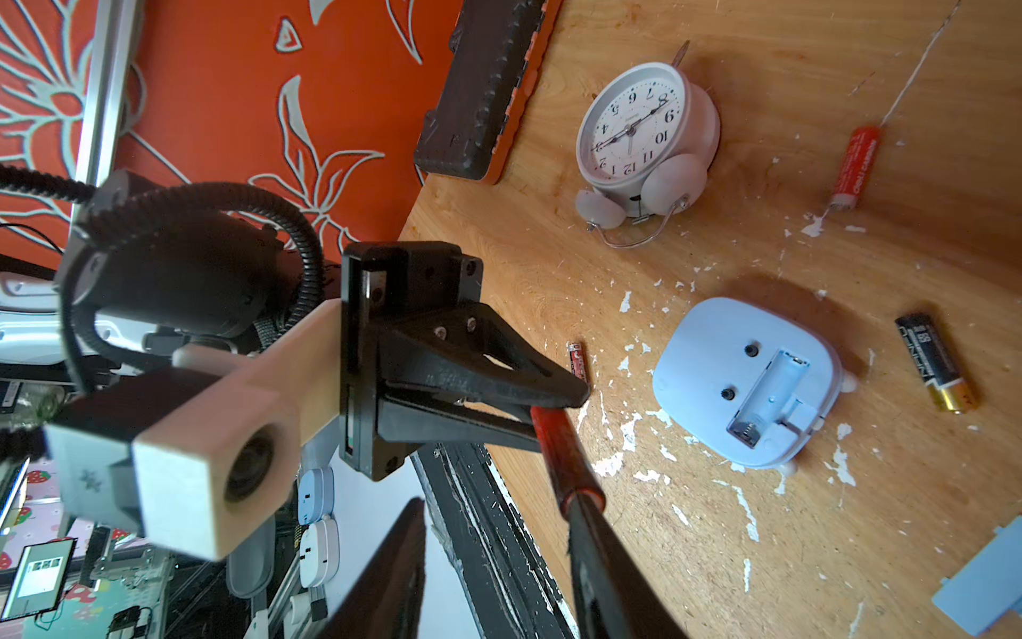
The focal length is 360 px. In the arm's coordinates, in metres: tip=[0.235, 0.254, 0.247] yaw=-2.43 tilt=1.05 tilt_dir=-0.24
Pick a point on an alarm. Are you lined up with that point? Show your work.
Alarm: pixel (741, 381)
Going straight down, the gripper lands at: (739, 471)
Gap right in the image ≈ 0.020 m
Gap up in the image ≈ 0.053 m
Image right, in the arm's axes = (cos(yaw), sin(yaw)) = (cos(-2.43), sin(-2.43)) = (-0.757, -0.653)
Image up, in the arm's axes = (-sin(yaw), cos(yaw)) = (0.653, -0.757)
Move = gap right × image right + gap up × image up = 0.020 × (-0.757, -0.653) + 0.053 × (0.653, -0.757) = (0.019, -0.053) m
Target = tip + move = (0.235, 0.254) + (0.019, -0.053) = (0.254, 0.201) m
Distance to move = √(0.019² + (-0.053)²) = 0.056 m
Lined up (within 0.02 m)? 0.056 ≥ 0.02, so no
